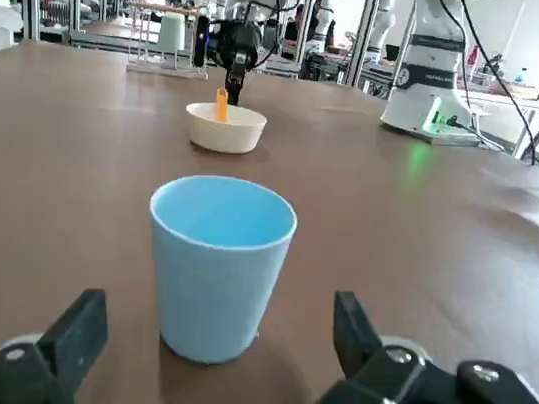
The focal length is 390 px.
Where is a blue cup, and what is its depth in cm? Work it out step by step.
Location: (222, 229)
Edge pixels: (221, 177), (233, 358)
Size in the image = √((233 − 221)² + (358 − 177)²) = 181 px
Actual size ≈ 10.3 cm
Depth = focal length × actual size / size in the image = 390 × 10.3 / 181 = 22.2 cm
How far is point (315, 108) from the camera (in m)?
0.974
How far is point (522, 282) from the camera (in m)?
0.348
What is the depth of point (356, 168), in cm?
57.8
